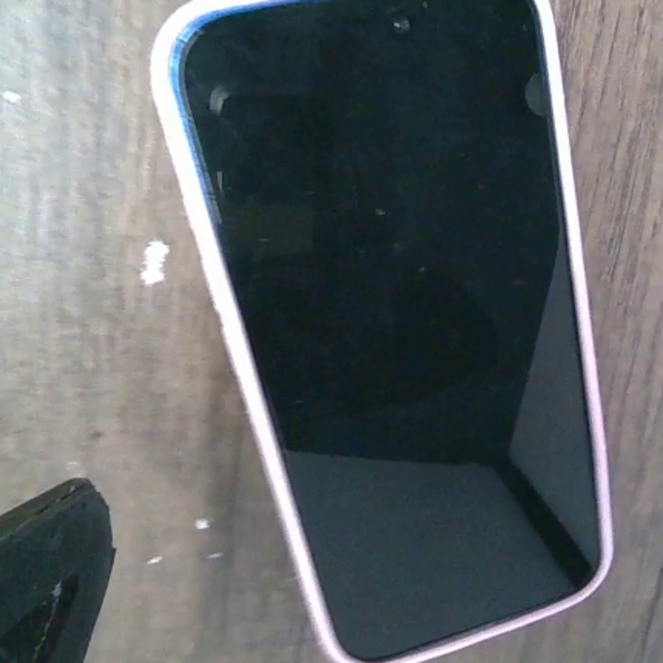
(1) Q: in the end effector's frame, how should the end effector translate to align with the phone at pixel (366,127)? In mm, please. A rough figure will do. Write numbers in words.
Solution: Five millimetres left / fifty-three millimetres up
